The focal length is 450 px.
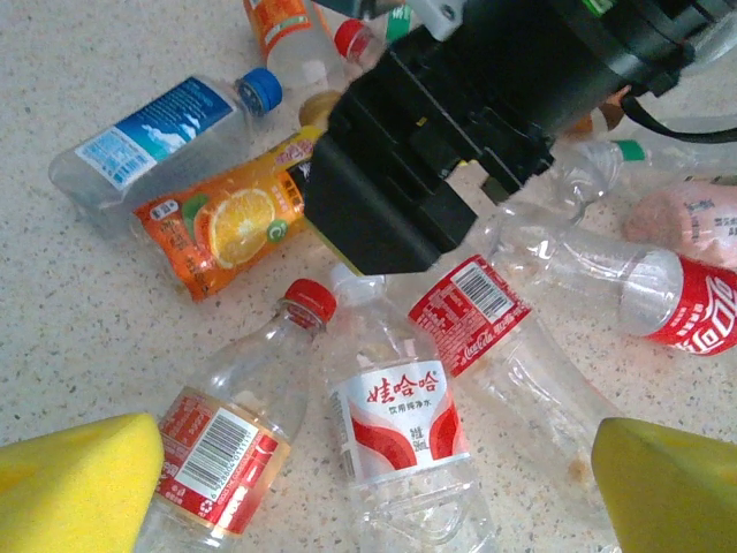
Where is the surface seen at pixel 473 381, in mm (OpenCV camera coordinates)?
(67, 67, 283)

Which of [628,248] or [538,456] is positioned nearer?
[538,456]

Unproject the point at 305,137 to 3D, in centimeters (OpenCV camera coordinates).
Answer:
(-3.9, -8.7, 28.1)

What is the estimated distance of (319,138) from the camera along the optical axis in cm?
15.3

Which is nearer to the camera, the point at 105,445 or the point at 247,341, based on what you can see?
the point at 105,445

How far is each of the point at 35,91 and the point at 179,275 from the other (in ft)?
0.763

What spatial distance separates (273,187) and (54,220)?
15.7 cm

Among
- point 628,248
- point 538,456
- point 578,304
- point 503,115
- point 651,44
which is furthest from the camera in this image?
point 578,304

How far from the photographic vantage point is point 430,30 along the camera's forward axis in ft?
0.469

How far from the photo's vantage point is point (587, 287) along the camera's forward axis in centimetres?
31.4

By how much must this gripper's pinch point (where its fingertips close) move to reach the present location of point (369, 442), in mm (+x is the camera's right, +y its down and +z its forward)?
(-1, 44, 116)

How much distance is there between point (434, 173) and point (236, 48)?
32.7 cm

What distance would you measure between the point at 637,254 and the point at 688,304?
43 millimetres

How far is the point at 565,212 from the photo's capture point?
0.364 meters

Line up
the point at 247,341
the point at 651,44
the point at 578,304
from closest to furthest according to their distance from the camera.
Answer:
1. the point at 651,44
2. the point at 247,341
3. the point at 578,304

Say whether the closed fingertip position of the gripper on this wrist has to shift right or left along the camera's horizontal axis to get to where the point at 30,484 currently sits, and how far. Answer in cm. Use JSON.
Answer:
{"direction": "left", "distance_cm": 4.9}

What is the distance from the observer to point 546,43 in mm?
127

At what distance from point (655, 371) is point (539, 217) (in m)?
0.135

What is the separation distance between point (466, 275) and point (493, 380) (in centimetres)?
7.3

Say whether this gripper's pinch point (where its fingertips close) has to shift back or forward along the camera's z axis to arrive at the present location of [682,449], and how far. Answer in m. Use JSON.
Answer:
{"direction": "back", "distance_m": 0.020}

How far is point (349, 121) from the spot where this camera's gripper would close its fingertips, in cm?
10.1

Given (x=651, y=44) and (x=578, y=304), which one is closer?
(x=651, y=44)

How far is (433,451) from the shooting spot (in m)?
0.206

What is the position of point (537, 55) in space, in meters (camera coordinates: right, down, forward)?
(0.049, -0.064, 0.130)

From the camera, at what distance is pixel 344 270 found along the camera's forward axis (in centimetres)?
27.1

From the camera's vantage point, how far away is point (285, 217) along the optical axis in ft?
0.877

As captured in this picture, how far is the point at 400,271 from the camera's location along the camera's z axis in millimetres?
168
